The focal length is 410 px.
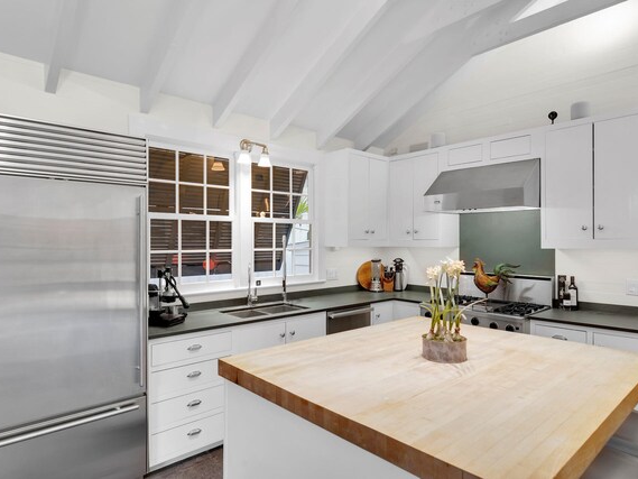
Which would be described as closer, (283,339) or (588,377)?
(588,377)

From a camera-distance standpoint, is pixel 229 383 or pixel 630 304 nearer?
pixel 229 383

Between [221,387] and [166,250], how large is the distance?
120cm

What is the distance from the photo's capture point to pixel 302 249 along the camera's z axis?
4407 millimetres

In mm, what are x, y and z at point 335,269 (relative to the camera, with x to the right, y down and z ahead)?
(184, 337, 4620)

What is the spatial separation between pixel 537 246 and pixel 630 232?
83 centimetres

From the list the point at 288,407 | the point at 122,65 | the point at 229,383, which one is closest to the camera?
the point at 288,407

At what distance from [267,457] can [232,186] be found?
2.68 meters

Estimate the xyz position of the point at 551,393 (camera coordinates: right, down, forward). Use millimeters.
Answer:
(800, 530, 1451)

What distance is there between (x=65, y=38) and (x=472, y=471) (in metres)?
2.96

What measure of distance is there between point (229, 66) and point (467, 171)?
232cm

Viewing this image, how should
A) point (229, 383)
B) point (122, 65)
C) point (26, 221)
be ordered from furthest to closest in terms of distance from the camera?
point (122, 65) → point (26, 221) → point (229, 383)

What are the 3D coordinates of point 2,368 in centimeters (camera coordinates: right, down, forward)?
(-160, 65, 206)

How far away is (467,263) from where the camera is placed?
4.37 metres

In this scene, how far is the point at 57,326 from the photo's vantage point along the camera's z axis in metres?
2.21

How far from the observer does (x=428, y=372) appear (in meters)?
1.65

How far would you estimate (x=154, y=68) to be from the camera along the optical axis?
114 inches

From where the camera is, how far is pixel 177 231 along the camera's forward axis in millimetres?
3481

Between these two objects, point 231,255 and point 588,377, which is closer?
point 588,377

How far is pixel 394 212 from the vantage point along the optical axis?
4617mm

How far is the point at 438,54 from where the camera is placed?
4.11 metres

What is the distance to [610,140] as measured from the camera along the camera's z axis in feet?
10.3

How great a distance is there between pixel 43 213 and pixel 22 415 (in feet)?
3.48
